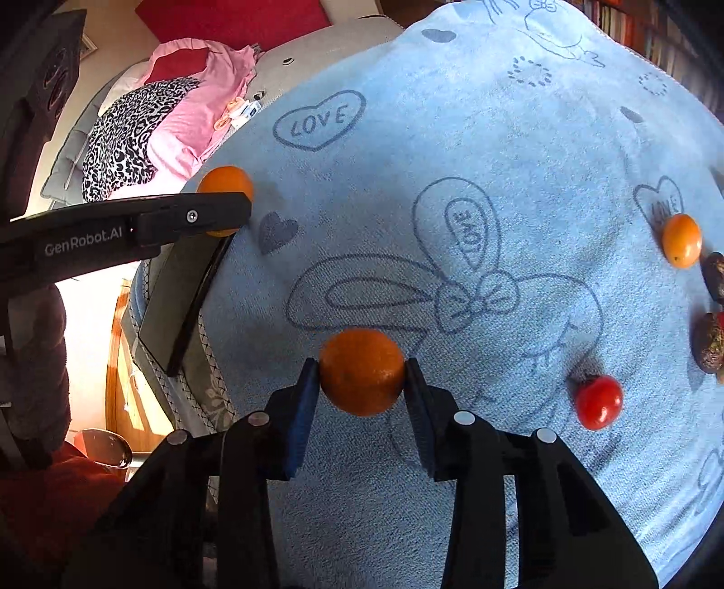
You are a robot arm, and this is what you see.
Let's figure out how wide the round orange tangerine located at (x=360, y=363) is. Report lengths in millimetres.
33 mm
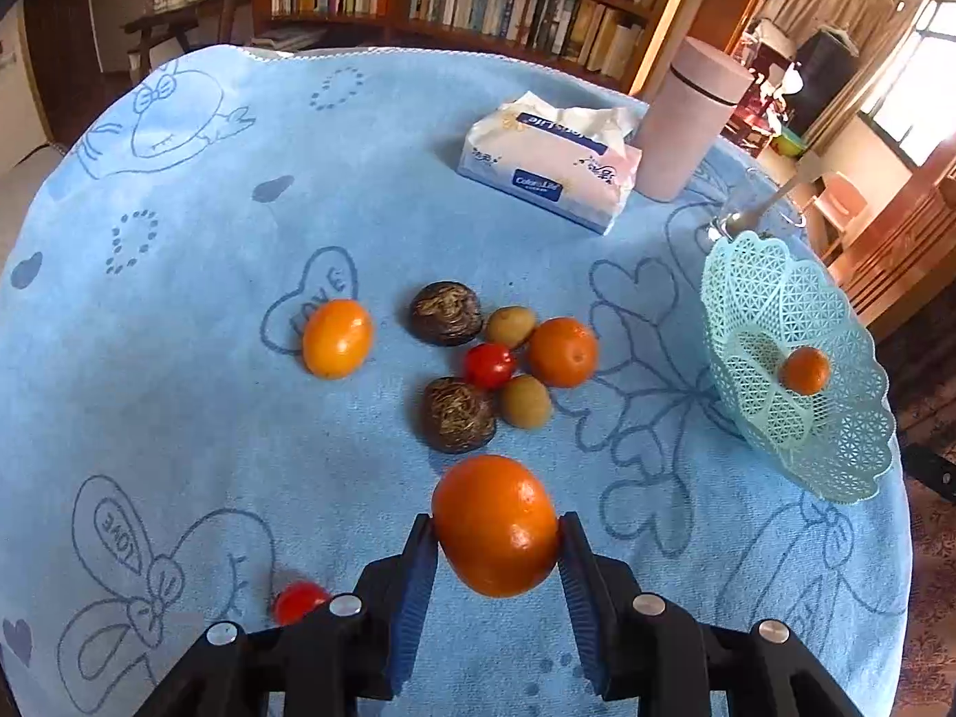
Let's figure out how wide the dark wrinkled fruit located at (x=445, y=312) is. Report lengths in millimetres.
40 mm
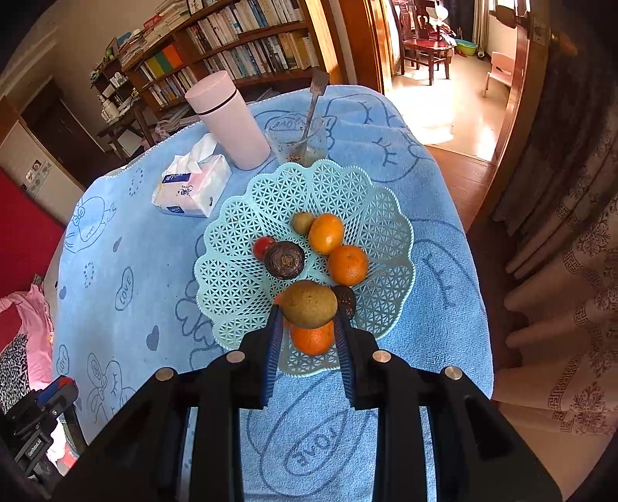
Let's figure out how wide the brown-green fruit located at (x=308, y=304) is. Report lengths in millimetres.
27 mm
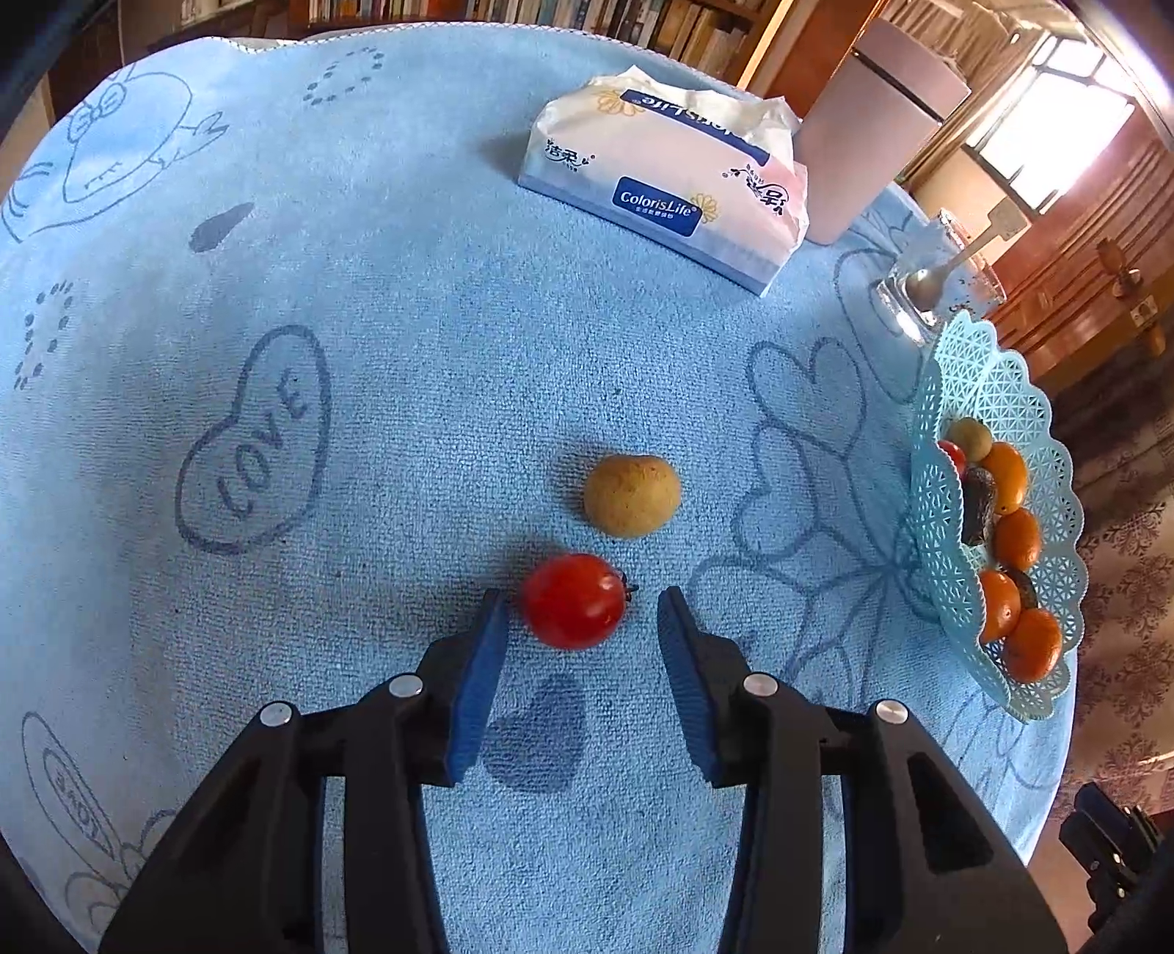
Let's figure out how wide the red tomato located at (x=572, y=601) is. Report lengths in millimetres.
26 mm
